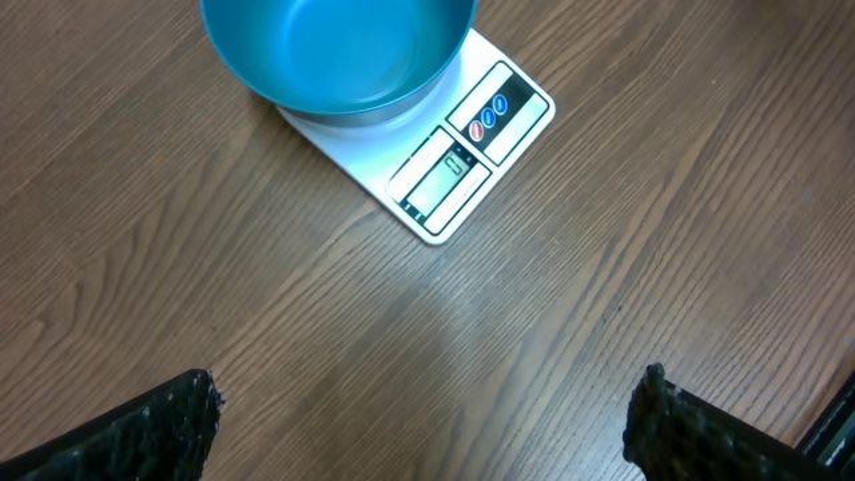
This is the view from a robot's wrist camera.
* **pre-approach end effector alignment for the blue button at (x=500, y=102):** 5.6 cm right and 2.1 cm up
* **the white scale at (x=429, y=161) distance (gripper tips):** 25.4 cm
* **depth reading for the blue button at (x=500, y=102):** 34.0 cm
